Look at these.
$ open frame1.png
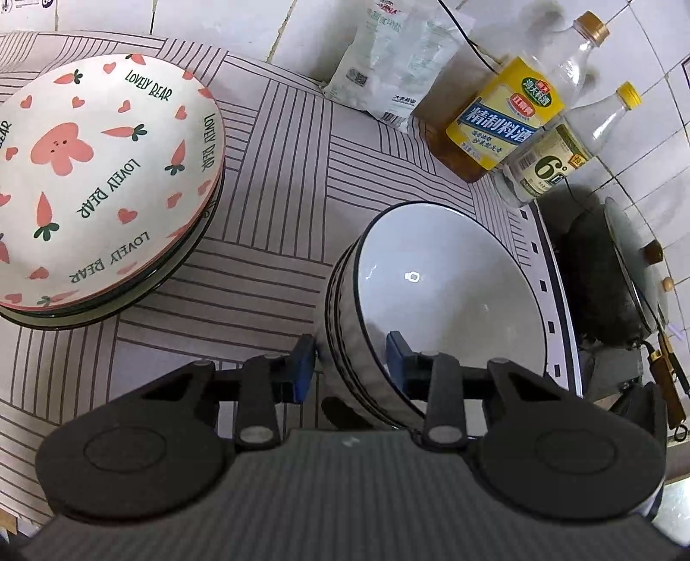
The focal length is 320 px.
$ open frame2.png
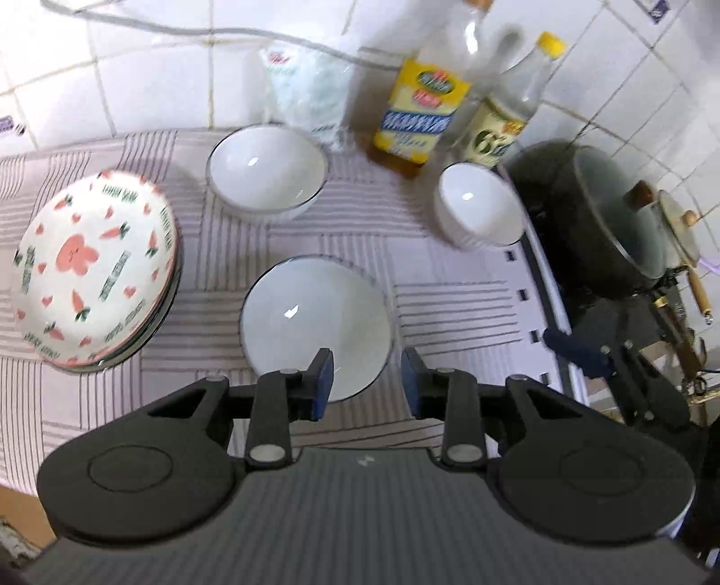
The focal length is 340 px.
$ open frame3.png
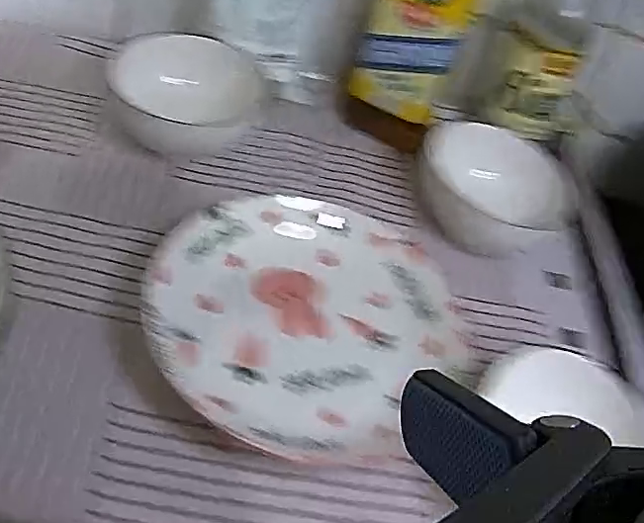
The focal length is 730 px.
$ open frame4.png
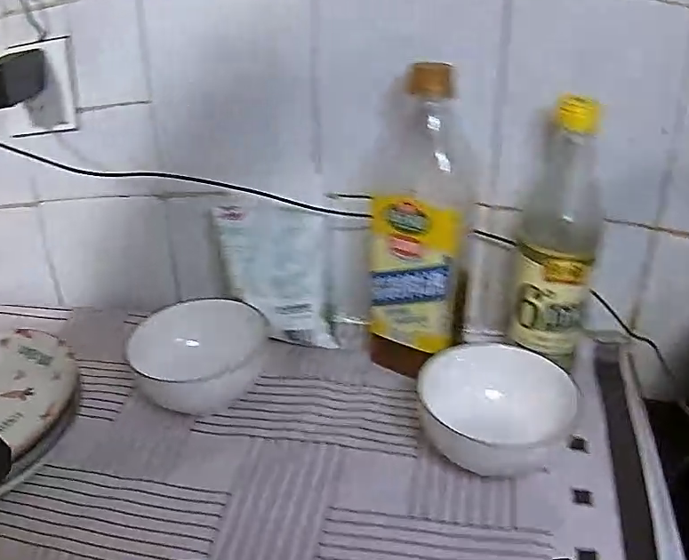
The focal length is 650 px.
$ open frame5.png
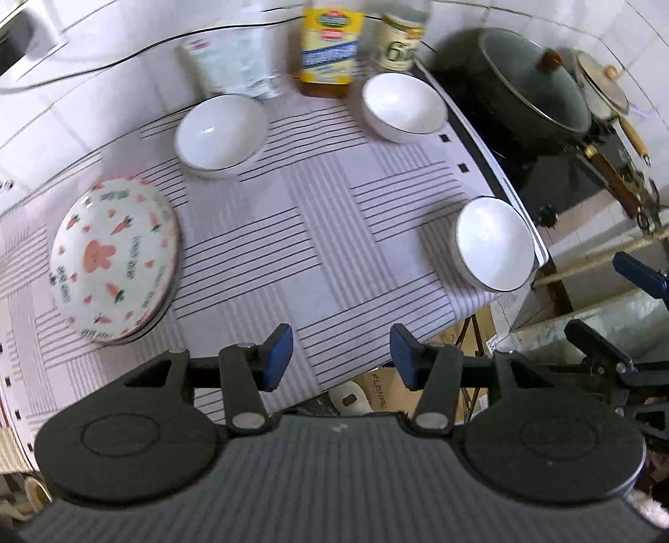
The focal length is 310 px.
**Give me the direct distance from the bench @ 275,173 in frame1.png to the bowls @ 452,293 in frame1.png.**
6 inches

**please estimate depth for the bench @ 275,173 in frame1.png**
10 inches

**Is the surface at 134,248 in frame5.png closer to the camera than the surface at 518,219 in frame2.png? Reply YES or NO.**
YES

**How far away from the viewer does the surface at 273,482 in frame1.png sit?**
2 inches

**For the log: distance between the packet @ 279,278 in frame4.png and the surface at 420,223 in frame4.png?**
6 inches

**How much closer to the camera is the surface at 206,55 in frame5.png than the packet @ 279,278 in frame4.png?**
11 inches

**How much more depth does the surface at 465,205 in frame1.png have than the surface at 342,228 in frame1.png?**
4 inches

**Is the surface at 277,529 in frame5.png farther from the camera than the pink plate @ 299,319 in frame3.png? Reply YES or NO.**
NO

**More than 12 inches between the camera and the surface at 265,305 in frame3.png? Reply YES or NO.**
YES

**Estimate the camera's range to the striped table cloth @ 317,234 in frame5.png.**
15 inches

